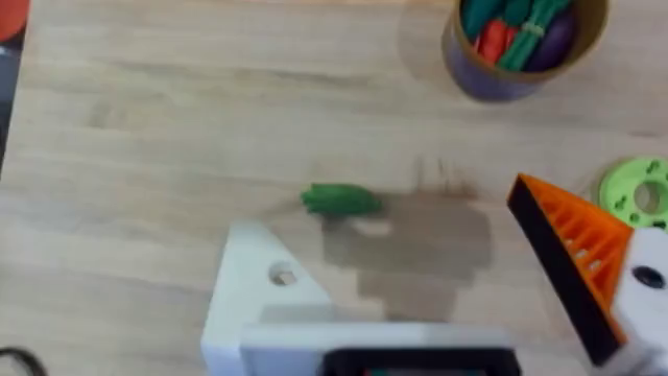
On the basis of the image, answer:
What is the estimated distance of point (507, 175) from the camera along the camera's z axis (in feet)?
1.51

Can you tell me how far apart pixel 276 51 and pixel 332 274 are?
0.31m

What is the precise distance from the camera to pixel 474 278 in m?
0.44

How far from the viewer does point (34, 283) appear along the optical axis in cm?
49.2

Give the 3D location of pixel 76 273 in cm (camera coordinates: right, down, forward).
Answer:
(-32.8, 10.4, 48.9)

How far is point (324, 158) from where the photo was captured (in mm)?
490

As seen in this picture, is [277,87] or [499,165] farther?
[277,87]

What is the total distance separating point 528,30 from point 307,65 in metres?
0.27

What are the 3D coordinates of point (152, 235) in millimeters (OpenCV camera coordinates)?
(-230, 56, 491)

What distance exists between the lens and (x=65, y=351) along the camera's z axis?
0.47m

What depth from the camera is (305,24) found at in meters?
0.54

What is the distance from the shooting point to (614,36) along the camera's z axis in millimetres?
482

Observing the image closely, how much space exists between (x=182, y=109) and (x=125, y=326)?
290mm

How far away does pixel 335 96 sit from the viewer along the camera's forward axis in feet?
1.66

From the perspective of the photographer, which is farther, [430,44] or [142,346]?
[430,44]

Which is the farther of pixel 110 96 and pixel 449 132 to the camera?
pixel 110 96

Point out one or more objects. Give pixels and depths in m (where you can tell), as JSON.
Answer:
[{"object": "plain white holder", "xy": [262, 282]}, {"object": "dark green vegetable", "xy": [336, 198], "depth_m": 0.454}]

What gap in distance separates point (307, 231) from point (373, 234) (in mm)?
81
